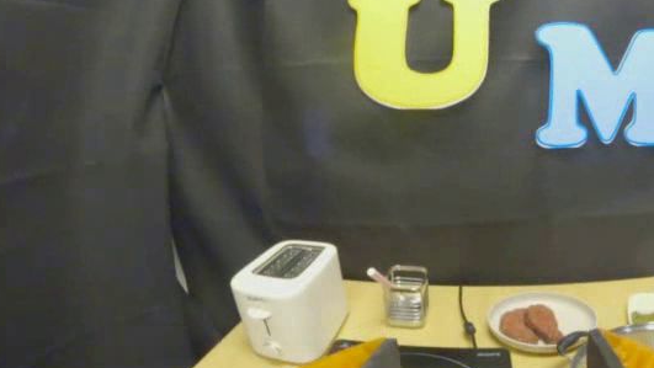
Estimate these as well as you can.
Q: What's the depth of the spot at pixel (583, 188) in this frame?
A. 27.2 inches
B. 38.8 inches
A: A
Q: What's the depth of the spot at pixel (302, 208) in this frame?
A. 35.1 inches
B. 75.2 inches
A: A
Q: What's the depth of the spot at pixel (190, 52) in this frame?
A. 36.4 inches
B. 52.2 inches
A: A
Q: What's the depth of the spot at pixel (637, 154) in this frame?
A. 12.2 inches
B. 5.9 inches
C. 25.1 inches
D. 2.8 inches
A: C
Q: What's the depth of the spot at pixel (174, 244) in this frame?
A. 40.6 inches
B. 163.2 inches
C. 81.4 inches
D. 327.0 inches
A: A
Q: What's the depth of the spot at pixel (349, 276) in this frame?
A. 35.2 inches
B. 176.4 inches
C. 103.1 inches
D. 60.3 inches
A: A
Q: For this image, determine the depth of the spot at pixel (460, 350).
A. 94.4 inches
B. 44.7 inches
C. 21.2 inches
D. 10.0 inches
A: C
